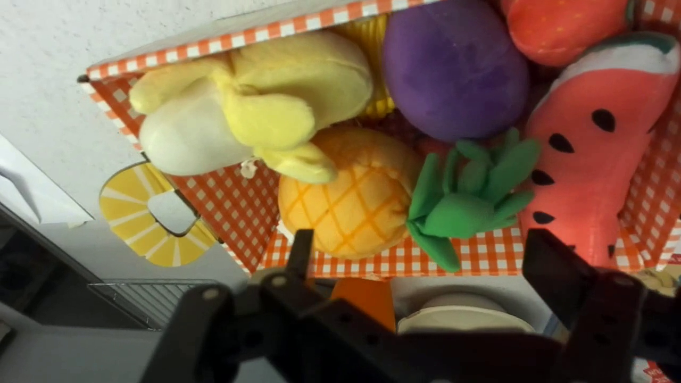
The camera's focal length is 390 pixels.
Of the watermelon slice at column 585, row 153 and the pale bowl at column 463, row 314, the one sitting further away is the pale bowl.
